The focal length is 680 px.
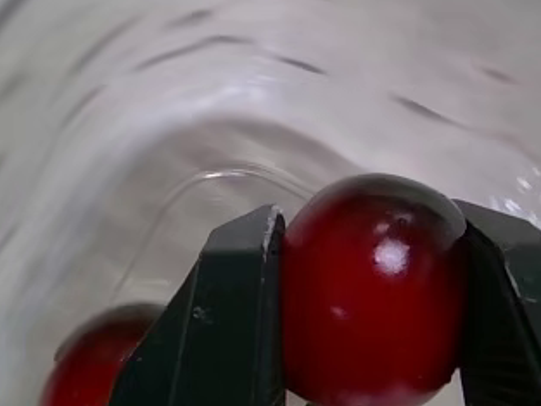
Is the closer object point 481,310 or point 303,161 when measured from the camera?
point 481,310

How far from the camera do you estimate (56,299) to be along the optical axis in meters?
0.133

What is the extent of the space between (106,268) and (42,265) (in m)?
0.012

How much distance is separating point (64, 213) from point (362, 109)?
0.206 ft

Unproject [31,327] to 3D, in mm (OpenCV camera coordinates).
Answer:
(-45, 23, 131)

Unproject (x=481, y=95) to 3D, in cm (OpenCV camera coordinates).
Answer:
(4.5, -2.3, 14.2)

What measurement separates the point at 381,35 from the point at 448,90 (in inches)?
0.73

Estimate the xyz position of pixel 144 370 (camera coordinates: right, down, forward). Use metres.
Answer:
(-0.012, 0.016, 0.065)

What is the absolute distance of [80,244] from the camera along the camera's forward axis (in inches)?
5.27

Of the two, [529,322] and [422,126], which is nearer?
[529,322]

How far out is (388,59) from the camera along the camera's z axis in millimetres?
141

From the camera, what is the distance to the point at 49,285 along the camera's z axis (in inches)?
5.22

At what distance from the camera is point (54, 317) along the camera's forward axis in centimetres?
13.3

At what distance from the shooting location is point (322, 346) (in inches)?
3.23

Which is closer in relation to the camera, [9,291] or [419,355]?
[419,355]

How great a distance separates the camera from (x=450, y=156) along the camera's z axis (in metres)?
0.142

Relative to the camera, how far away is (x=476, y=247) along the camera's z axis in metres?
0.082

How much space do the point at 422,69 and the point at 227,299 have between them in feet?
0.287

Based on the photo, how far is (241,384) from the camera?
0.062 metres

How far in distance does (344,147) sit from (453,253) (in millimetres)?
60

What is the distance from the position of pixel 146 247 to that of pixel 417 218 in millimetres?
68
